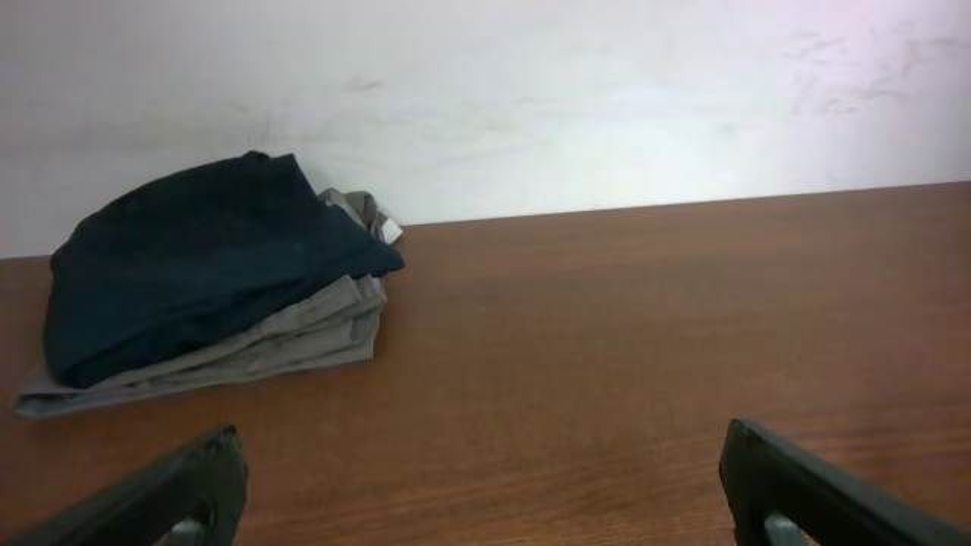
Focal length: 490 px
Relative to my gripper, is the fabric at pixel [217, 244] on the left or the right? left
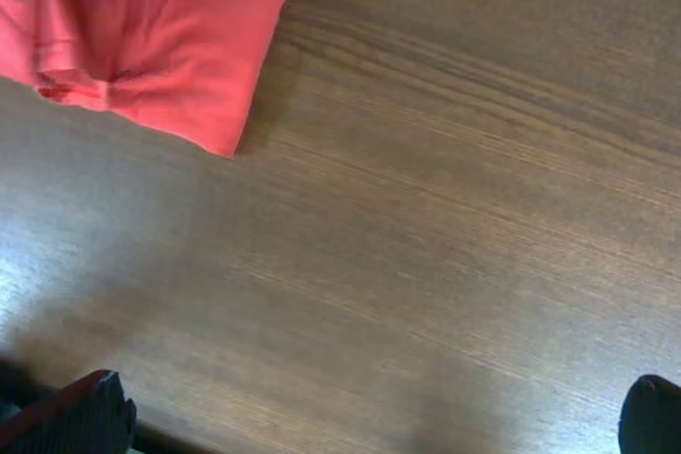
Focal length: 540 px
Relative to my gripper, is the cloth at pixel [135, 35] on the left or the right? left
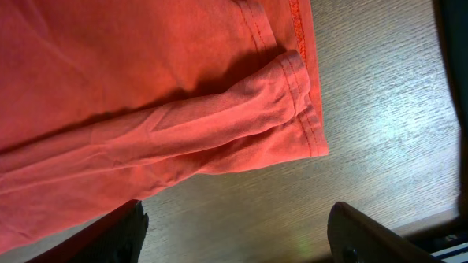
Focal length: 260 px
Relative to my gripper, is the red fabric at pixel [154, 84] on the left or the right? left
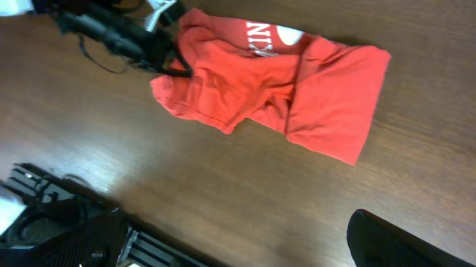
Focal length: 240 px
Relative to my gripper, is the cloth at pixel [280, 77] on the left or the right? right
